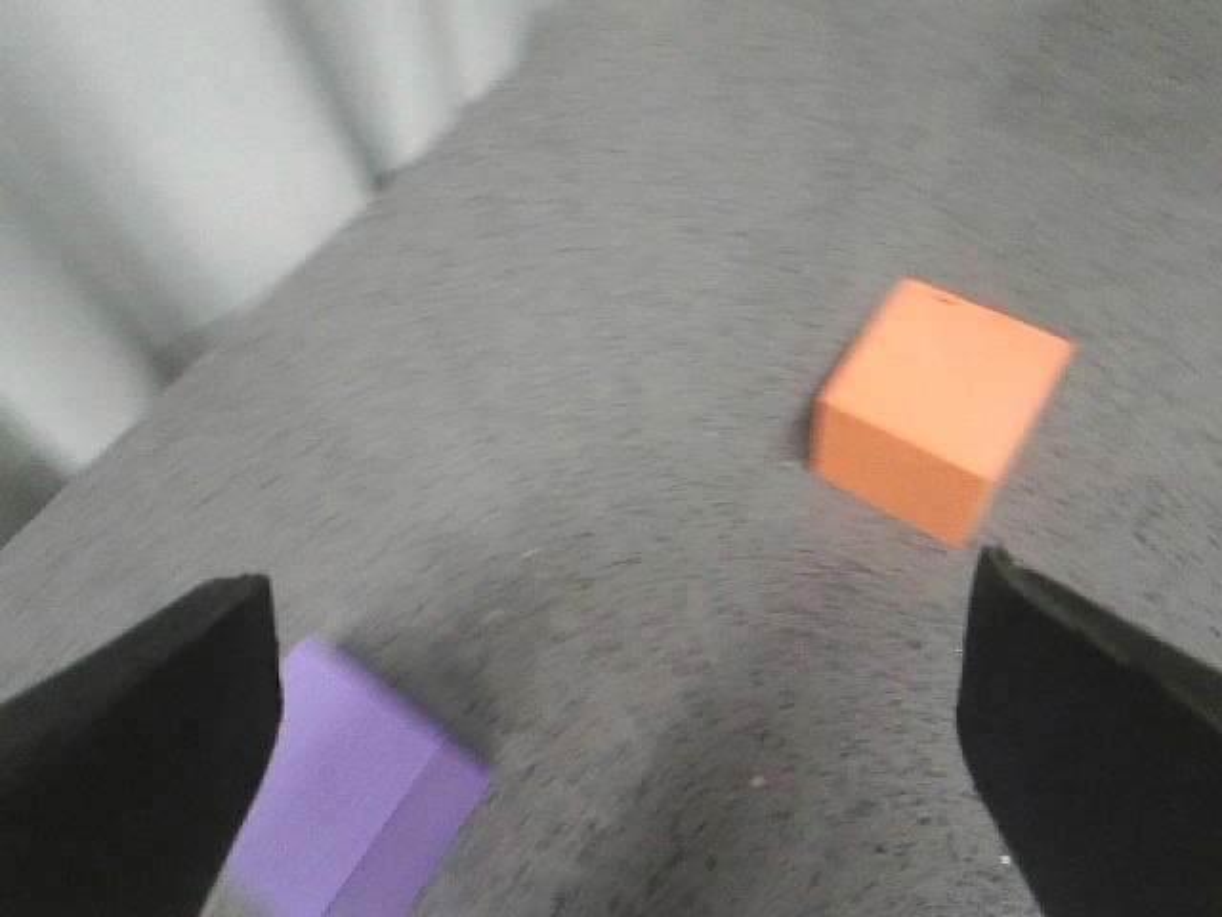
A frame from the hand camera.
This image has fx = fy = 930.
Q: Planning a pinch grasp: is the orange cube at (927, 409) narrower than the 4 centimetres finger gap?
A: no
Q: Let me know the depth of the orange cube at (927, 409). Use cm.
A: Close to 30.9 centimetres.
